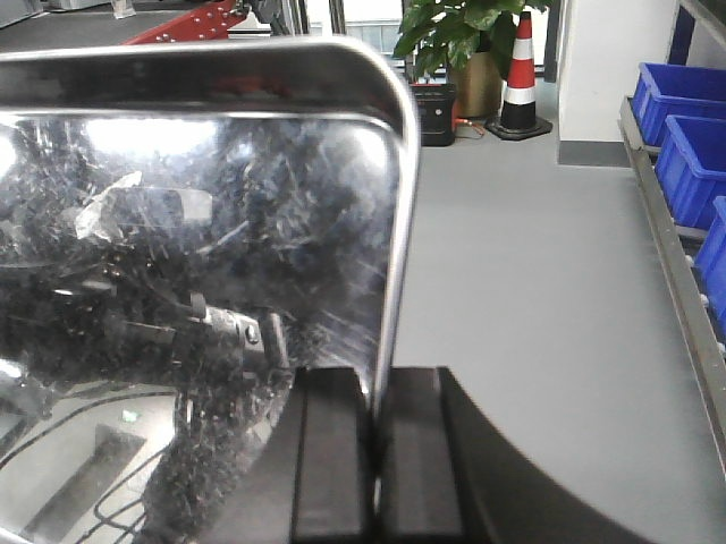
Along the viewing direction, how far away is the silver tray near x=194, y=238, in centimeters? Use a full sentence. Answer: Looking through the camera, the silver tray near x=194, y=238 is about 20.1 centimeters away.
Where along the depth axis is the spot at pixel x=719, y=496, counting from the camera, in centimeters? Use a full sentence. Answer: The spot at pixel x=719, y=496 is at a depth of 106.8 centimeters.
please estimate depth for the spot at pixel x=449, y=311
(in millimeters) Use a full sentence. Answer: In camera coordinates, the spot at pixel x=449, y=311 has a depth of 1830 millimeters.
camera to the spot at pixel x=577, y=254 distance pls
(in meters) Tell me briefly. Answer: The spot at pixel x=577, y=254 sits 1.886 meters from the camera.
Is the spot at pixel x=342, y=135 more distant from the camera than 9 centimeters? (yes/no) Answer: yes
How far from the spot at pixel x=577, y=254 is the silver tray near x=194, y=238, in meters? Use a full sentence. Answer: The real-world distance between the silver tray near x=194, y=238 and the spot at pixel x=577, y=254 is approximately 1.857 meters.
